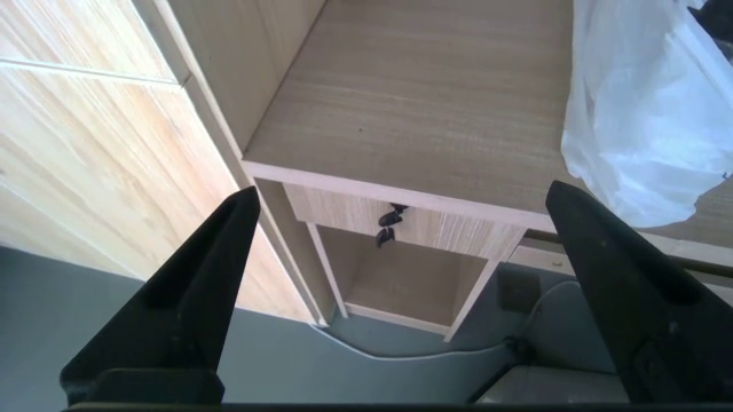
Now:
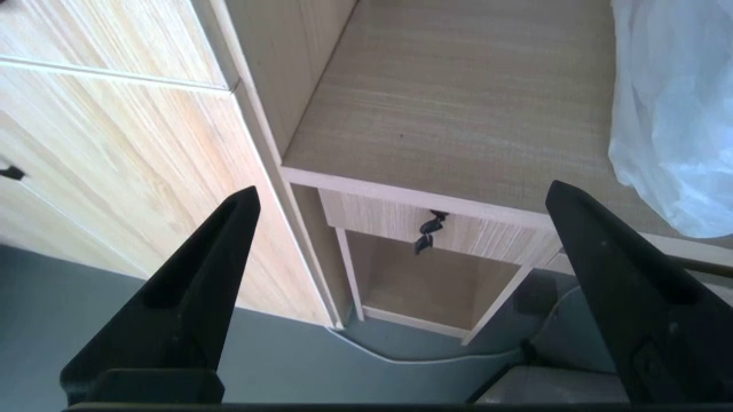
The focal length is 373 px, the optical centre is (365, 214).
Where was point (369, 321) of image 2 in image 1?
[353, 318]
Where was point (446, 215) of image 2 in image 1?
[404, 208]
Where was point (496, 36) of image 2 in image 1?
[461, 33]
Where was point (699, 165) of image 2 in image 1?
[634, 155]
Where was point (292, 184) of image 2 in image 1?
[256, 179]
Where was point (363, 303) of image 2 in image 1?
[345, 300]
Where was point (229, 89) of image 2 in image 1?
[179, 83]
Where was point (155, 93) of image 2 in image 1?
[110, 87]
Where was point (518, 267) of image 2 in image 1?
[485, 260]
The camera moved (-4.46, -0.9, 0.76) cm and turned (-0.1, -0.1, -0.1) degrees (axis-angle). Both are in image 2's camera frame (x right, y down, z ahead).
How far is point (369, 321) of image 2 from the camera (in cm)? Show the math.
Same point in image 1: (353, 318)
Lens distortion: small
Without the rotation = (353, 318) rotated by (0.1, 0.1, 0.1) degrees = (353, 317)
Disparity in x = 353 - 369 = -16 px
Pixels from centre = 353 - 365 = -12 px
Depth = (focal length · move right - pixels from centre · move ahead) / disparity = (373 · (-4.46) - (-12) · 0.76) / (-16) = (-1663.58 - (-9.12)) / (-16) = -1654.46 / (-16) = 103.4 cm
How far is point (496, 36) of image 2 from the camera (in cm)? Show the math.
Same point in image 1: (461, 33)
Lens distortion: small
Without the rotation = (461, 33) rotated by (0.1, 0.1, 0.1) degrees = (462, 32)
Disparity in x = 462 - 496 = -34 px
Pixels from centre = 462 - 365 = 97 px
Depth = (focal length · move right - pixels from centre · move ahead) / disparity = (373 · (-4.46) - 97 · 0.76) / (-34) = (-1663.58 - 73.72) / (-34) = -1737.3 / (-34) = 51.1 cm
